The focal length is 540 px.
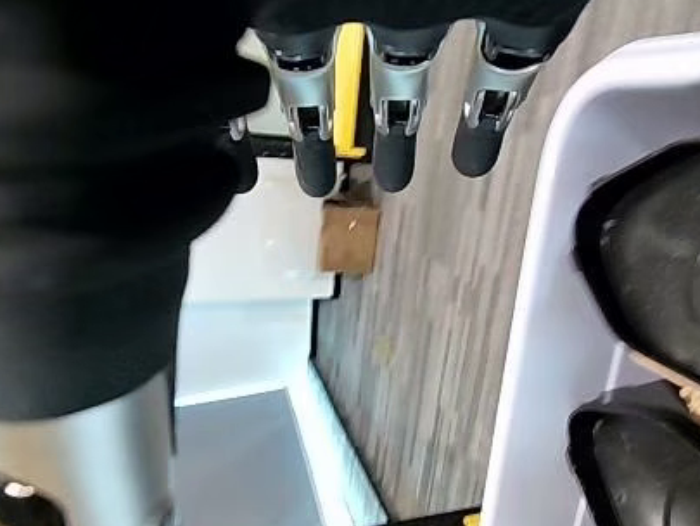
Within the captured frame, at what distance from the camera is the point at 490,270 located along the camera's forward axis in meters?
1.041

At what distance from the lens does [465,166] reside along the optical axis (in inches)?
7.06

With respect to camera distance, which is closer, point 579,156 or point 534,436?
point 579,156

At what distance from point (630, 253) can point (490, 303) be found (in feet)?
2.648

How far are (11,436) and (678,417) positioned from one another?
0.301 metres

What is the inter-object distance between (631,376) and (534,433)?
0.073 metres

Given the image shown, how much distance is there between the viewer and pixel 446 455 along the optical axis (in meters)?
1.231

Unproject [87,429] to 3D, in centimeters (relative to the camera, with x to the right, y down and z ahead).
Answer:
(-3.8, 2.4, 8.1)

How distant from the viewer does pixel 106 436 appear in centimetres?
8.3

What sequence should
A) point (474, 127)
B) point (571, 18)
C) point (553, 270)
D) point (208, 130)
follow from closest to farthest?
1. point (208, 130)
2. point (571, 18)
3. point (474, 127)
4. point (553, 270)

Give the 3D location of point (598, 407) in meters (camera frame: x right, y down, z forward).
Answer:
(0.149, 0.086, 0.322)

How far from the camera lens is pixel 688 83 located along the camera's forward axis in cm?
21.2

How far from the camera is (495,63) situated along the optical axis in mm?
131

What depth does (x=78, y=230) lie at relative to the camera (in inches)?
2.47

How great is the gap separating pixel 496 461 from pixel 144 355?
13.32 inches

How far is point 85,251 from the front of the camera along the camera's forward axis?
0.064m

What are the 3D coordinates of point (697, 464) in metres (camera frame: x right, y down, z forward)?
(0.169, 0.098, 0.261)

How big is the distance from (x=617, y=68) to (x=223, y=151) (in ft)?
0.751

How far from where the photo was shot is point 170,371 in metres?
0.087

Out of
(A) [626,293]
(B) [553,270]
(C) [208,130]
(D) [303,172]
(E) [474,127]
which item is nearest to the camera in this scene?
(C) [208,130]

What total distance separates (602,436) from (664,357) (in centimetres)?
9.3

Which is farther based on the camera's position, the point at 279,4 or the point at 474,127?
the point at 474,127

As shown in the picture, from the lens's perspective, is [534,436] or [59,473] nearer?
[59,473]
